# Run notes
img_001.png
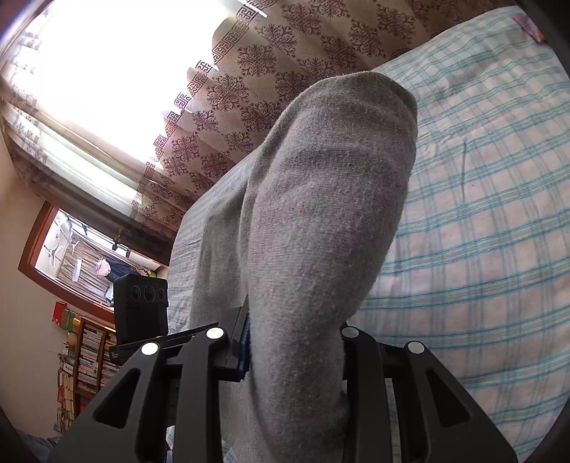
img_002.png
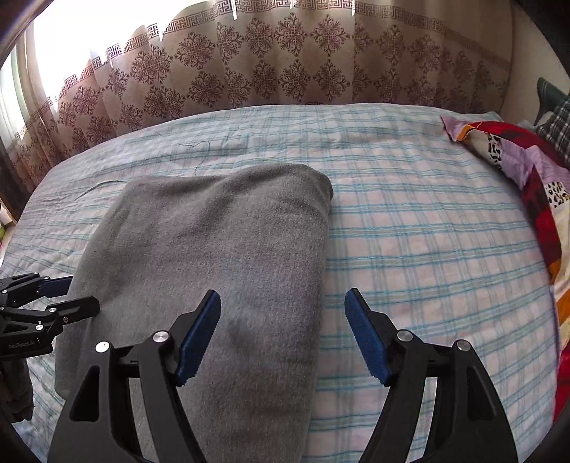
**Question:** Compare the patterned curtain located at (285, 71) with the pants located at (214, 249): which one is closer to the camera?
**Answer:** the pants

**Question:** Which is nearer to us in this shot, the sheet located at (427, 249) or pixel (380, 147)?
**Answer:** the sheet located at (427, 249)

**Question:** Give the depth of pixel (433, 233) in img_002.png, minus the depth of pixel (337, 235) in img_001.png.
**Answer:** 12.5 cm

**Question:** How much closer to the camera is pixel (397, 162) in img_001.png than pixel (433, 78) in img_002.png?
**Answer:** 35.7 cm

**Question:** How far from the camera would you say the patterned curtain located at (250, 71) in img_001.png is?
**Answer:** about 56.9 cm

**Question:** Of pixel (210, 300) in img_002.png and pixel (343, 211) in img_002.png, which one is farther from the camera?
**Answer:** pixel (343, 211) in img_002.png

